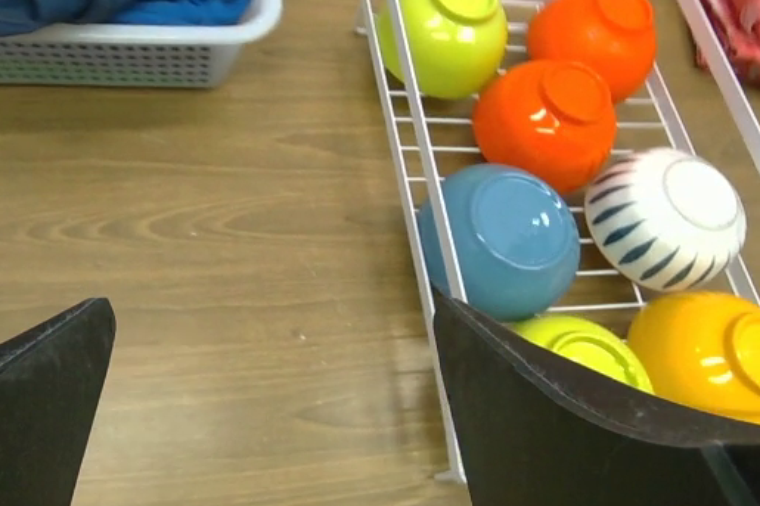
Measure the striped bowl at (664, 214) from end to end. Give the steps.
Real span ≈ 10.2 cm
Opposite edges: (612, 165), (719, 271)
Span in the image = √((719 − 612)² + (271 − 165)²) = 151 px
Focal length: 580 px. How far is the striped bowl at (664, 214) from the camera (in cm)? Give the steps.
Distance = focal length × real span / span in the image = 580 × 10.2 / 151 = 39.2 cm
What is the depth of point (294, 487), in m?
0.376
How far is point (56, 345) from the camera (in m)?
0.118
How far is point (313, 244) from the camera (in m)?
0.448
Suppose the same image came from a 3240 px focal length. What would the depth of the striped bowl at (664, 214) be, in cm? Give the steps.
Distance = focal length × real span / span in the image = 3240 × 10.2 / 151 = 218.9 cm
